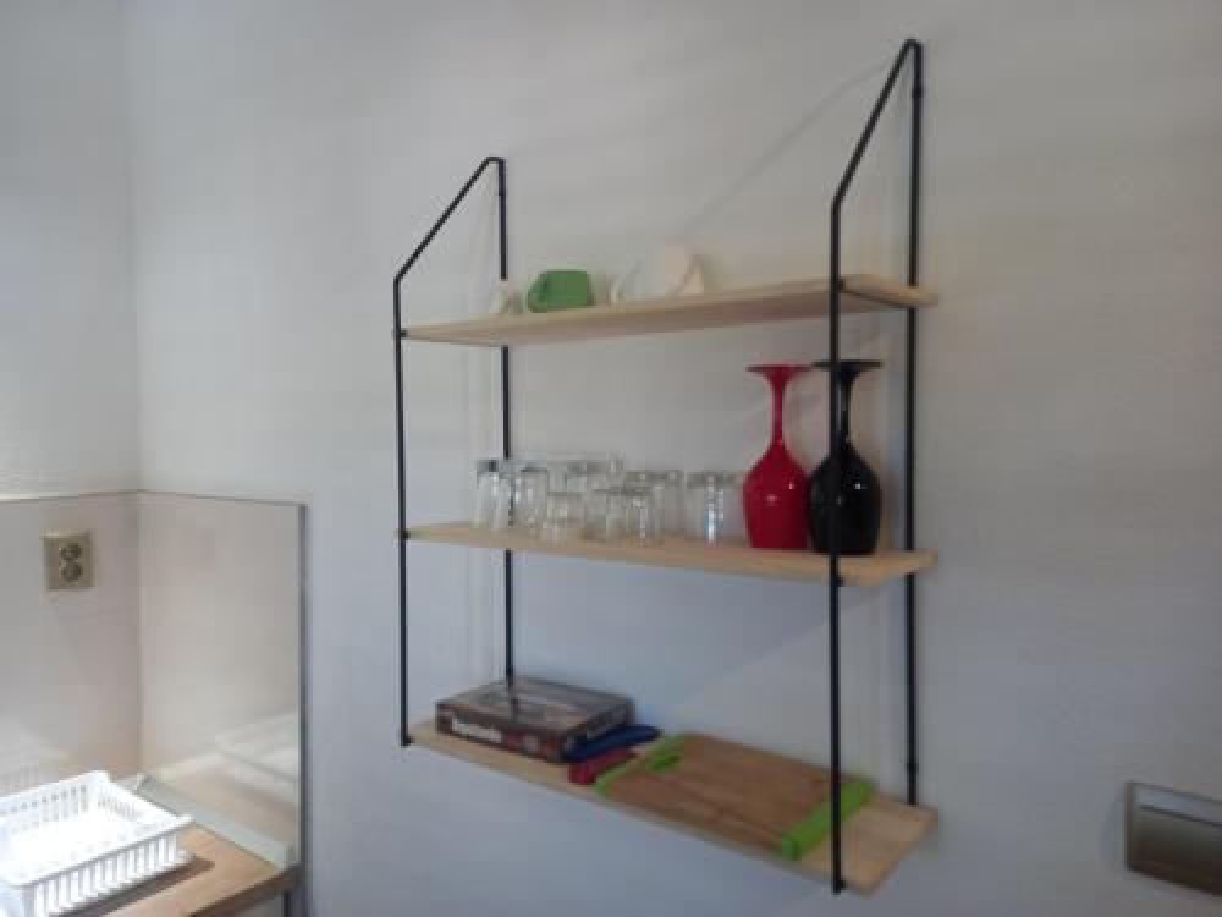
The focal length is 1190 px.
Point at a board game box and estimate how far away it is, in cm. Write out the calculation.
Position in the image: (534, 717)
Edge pixels: (438, 717), (631, 717)
Apparent size = 631 - 438 = 193 px
Real size: about 27.1 cm
Distance = focal length * real size / apparent size = 1190 * 27.1 / 193 = 167.1 cm
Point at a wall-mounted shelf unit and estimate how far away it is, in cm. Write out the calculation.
Position in the image: (761, 304)
Edge pixels: (497, 157), (797, 869)
Apparent size = sqrt((797 - 497)^2 + (869 - 157)^2) = 773 px
Real size: about 89.2 cm
Distance = focal length * real size / apparent size = 1190 * 89.2 / 773 = 137.3 cm
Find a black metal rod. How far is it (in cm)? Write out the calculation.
Position in the image: (837, 429)
Edge pixels: (837, 891), (910, 40)
Apparent size = sqrt((910 - 837)^2 + (891 - 40)^2) = 854 px
Real size: about 101.5 cm
Distance = focal length * real size / apparent size = 1190 * 101.5 / 854 = 141.4 cm
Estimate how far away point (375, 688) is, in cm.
206.9
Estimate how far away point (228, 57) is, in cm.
230.0
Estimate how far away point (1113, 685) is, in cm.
132.8
